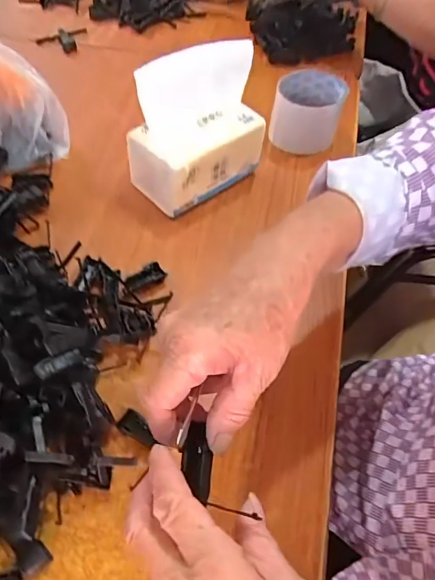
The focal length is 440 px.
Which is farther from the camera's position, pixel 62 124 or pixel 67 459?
pixel 62 124

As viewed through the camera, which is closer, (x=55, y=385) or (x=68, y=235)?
(x=55, y=385)

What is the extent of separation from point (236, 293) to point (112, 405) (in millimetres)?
189

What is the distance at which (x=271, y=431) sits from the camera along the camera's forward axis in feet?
1.23

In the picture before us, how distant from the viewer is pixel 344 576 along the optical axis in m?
0.36

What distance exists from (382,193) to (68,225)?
1.115 ft

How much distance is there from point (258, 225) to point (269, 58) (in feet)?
1.11

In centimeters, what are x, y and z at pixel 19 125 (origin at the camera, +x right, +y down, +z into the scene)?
(-24.4, -19.6, 54.0)

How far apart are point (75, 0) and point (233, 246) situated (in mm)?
603

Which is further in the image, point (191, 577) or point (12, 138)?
point (12, 138)

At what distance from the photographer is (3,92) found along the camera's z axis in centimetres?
52.0

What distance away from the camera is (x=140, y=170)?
52.7 cm

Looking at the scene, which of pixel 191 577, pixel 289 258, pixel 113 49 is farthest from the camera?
pixel 113 49

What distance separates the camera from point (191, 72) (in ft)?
1.62

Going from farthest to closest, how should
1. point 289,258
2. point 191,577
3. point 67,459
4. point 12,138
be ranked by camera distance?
point 12,138 > point 67,459 > point 289,258 > point 191,577

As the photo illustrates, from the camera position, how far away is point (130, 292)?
17.20 inches

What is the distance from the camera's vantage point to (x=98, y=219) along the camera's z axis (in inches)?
20.46

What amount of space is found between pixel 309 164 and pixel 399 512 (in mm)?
423

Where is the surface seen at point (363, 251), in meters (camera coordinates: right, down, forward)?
(0.094, -0.022, 0.317)

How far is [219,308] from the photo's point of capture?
0.25 meters

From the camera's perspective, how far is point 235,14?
0.84 metres

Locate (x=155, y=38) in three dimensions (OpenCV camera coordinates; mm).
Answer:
(-110, -396, 772)

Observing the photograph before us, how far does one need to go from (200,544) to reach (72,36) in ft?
2.63
